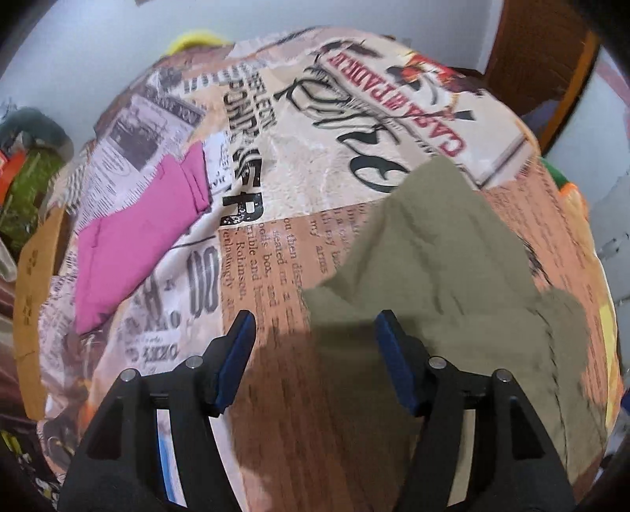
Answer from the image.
Prompt: From where this photo was taken, how far away is the spot at pixel [432, 231]?
Response: 6 in.

Prompt: If you stretched a string from the spot at pixel [463, 196] straight to the spot at pixel [237, 125], how long would it be?
Response: 12 in.

Prompt: Can you tell how far the spot at pixel [237, 125] is from the camera?
Response: 12 in.

Prompt: The spot at pixel [281, 172]: less than 5 in from camera?
Response: No.

